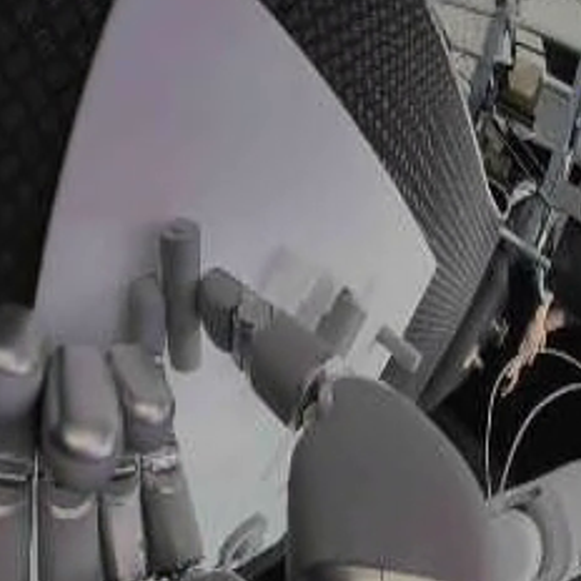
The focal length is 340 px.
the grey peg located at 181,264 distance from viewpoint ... 12cm
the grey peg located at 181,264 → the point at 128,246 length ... 2cm
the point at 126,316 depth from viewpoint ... 12cm
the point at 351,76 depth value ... 17cm
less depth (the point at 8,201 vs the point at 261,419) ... the point at 8,201
